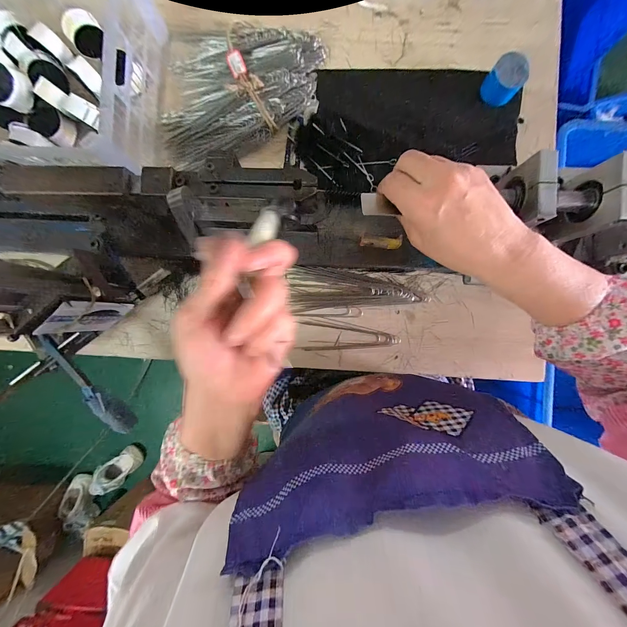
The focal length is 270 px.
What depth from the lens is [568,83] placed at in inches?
36.18

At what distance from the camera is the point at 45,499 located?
3.113 feet

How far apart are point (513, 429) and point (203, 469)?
26.7 cm

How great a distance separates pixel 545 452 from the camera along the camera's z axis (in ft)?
0.615

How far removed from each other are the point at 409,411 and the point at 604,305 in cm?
17.5

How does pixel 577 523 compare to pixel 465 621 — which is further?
pixel 577 523

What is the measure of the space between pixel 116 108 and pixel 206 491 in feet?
1.544

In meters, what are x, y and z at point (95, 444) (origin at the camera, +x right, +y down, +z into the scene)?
(-0.891, 0.535, 1.085)

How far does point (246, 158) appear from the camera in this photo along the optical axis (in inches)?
16.26

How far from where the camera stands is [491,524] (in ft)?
0.488

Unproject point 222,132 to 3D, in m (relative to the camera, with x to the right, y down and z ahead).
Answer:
(-0.138, -0.276, 0.405)

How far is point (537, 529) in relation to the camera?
5.81 inches

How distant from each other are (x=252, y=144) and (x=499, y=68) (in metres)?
0.366

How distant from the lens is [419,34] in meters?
0.418

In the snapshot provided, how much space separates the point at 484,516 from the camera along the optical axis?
0.152 metres

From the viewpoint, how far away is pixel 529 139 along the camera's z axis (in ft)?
1.350

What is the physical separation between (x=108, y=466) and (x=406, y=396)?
132.2 cm

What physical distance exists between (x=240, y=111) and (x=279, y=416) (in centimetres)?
49.7

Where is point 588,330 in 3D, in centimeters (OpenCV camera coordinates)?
(21.9, 1.4, 21.2)

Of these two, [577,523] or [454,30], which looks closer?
[577,523]

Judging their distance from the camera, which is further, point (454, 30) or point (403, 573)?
point (454, 30)

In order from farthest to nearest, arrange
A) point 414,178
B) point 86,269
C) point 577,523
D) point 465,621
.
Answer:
point 86,269
point 414,178
point 577,523
point 465,621

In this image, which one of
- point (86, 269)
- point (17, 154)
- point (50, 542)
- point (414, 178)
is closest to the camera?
point (414, 178)
